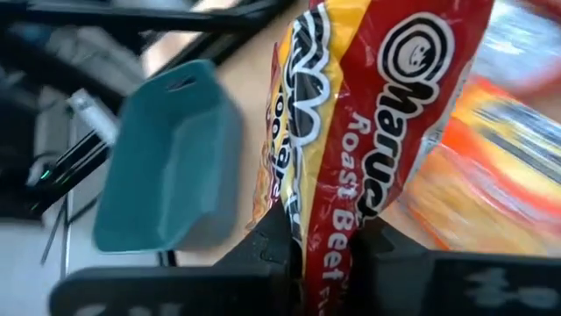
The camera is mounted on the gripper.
How do the red Roast Beef Maruchan packet at (368, 115) and point (250, 275) compare, which is closer to the camera?
Answer: Point (250, 275)
Using depth, how far is the red Roast Beef Maruchan packet at (368, 115) from point (395, 248)?
Answer: About 30 millimetres
So how far is point (250, 275) from point (35, 76)?
Answer: About 434 millimetres
How far does point (35, 76) lie from the point of view of this shot?
Answer: About 336 millimetres
